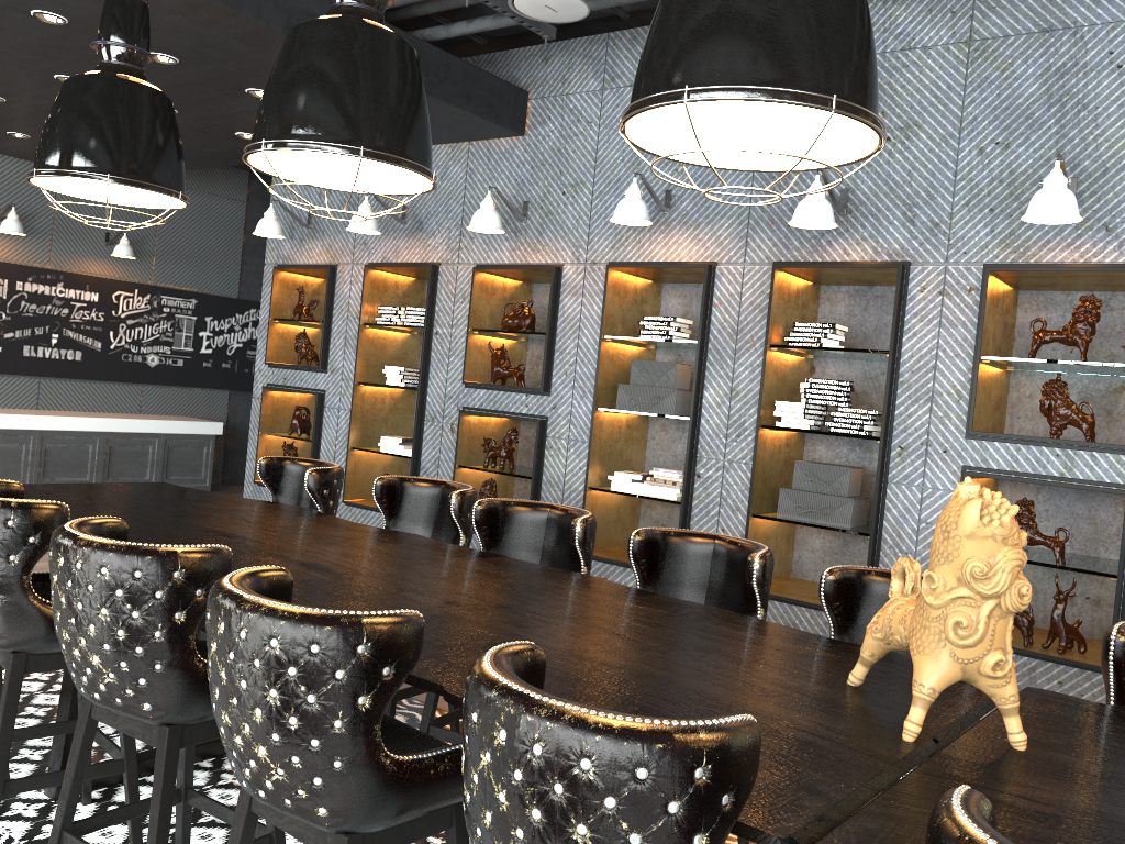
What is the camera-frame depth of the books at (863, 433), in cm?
522.3
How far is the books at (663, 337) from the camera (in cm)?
596.1
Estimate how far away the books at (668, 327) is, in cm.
594.6
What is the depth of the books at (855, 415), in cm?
524.6
